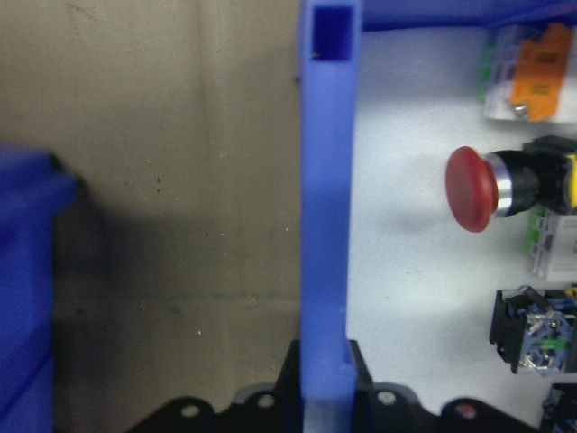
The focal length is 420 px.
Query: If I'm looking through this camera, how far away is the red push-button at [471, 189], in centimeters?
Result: Estimated at 20.6 cm.
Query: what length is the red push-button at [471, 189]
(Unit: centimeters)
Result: It comes to about 4.5 cm.
